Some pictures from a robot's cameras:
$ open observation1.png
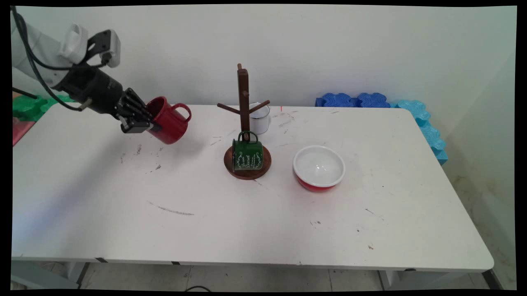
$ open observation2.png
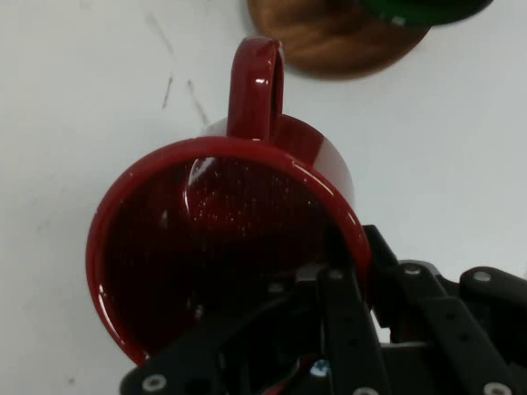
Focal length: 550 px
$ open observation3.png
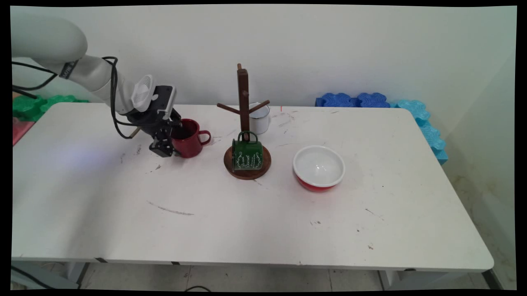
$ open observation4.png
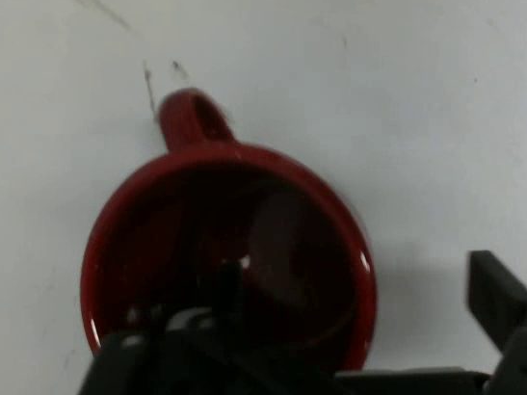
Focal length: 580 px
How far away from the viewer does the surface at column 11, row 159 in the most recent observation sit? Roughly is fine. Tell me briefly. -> About 300 millimeters.
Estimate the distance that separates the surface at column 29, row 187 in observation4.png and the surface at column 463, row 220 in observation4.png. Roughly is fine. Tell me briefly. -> Straight line: 211 millimeters.
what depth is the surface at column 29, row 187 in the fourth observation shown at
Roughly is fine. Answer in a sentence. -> Its depth is about 298 millimeters.
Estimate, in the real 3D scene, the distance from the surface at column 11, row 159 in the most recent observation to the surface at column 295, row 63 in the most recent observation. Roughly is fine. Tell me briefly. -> Around 152 millimeters.
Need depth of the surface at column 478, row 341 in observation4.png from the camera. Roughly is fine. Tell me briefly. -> 258 millimeters, roughly.
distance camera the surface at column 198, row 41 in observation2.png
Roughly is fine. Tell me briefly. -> About 433 millimeters from the camera.
